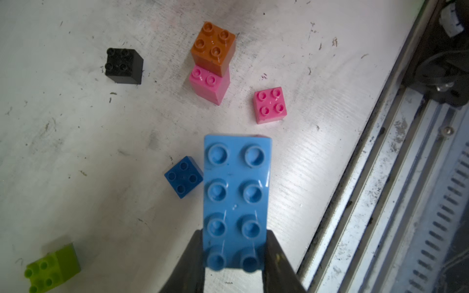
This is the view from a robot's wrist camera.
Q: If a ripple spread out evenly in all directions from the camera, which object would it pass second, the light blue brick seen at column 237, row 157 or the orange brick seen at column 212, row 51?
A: The orange brick
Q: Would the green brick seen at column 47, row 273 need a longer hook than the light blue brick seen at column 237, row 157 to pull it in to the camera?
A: Yes
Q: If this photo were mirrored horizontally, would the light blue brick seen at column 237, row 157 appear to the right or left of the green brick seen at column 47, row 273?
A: Left
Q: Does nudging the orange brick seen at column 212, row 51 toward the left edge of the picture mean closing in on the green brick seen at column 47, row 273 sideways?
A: Yes
